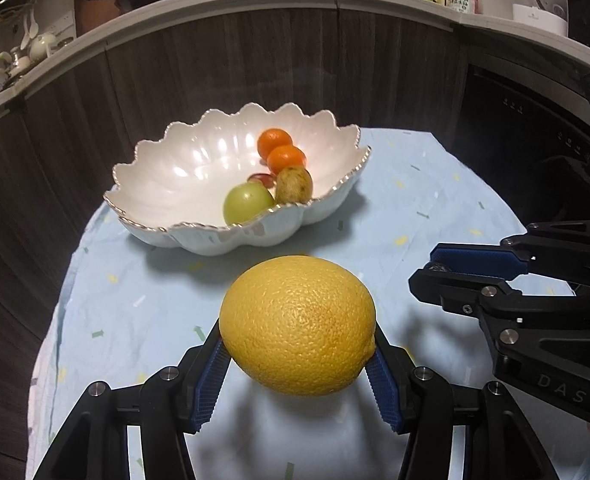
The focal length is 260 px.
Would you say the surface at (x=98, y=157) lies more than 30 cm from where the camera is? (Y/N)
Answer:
Y
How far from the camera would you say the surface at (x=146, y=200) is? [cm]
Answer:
26 cm
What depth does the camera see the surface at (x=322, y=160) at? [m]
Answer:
0.32 m
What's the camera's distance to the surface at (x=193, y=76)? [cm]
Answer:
53 cm
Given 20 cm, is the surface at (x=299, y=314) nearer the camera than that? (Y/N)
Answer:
Y
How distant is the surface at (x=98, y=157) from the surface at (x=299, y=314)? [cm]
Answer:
83 cm
